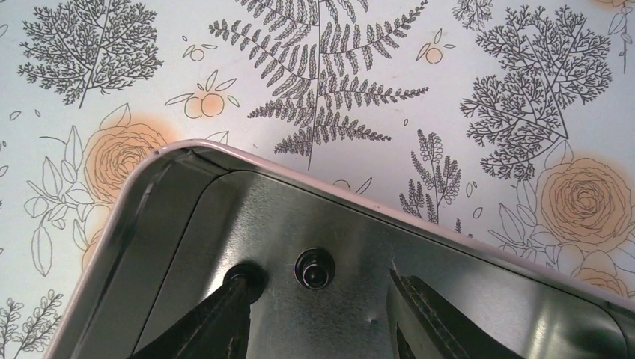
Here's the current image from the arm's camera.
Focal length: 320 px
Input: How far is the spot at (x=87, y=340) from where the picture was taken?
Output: approximately 8.6cm
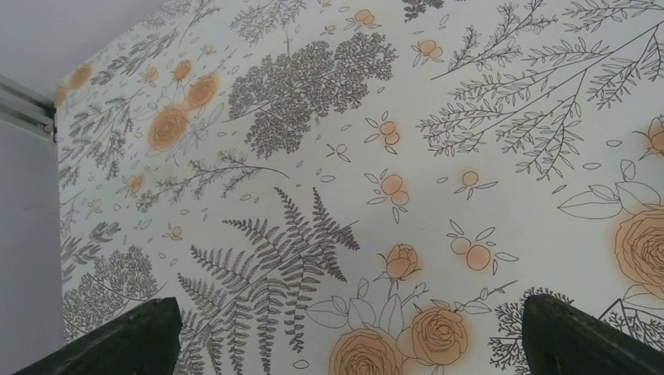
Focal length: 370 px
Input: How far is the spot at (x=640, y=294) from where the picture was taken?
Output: approximately 15.0cm
